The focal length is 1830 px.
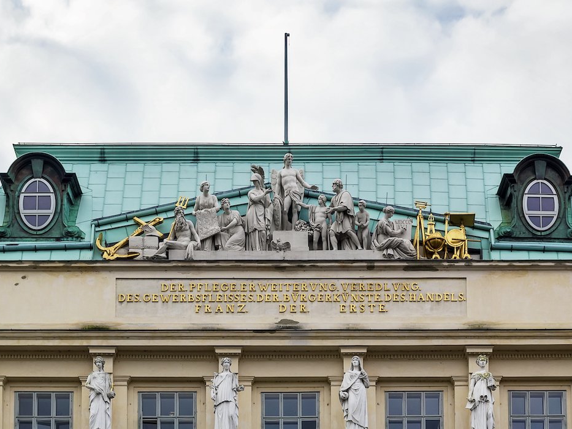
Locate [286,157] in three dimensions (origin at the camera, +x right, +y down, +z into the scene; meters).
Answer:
(0.02, -1.45, 46.83)

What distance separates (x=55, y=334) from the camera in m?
45.3

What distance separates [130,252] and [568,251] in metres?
11.3

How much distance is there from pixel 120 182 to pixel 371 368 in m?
9.23

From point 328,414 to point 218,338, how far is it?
333 cm

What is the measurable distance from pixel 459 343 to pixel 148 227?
8.47 meters

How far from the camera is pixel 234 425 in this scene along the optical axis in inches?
1755

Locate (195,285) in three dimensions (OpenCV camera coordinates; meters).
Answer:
(-2.26, 1.78, 45.92)

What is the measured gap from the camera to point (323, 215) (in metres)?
46.3

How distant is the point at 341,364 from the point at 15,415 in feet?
26.9

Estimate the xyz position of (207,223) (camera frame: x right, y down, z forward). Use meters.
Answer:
(-1.99, 0.23, 46.41)

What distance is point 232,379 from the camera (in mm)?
44815

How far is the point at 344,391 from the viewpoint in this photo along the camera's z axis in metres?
44.8

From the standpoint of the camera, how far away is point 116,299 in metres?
45.9

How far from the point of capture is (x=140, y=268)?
46.0m

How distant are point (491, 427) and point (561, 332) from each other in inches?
118

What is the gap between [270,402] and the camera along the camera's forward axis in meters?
45.9

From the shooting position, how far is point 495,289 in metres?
45.9
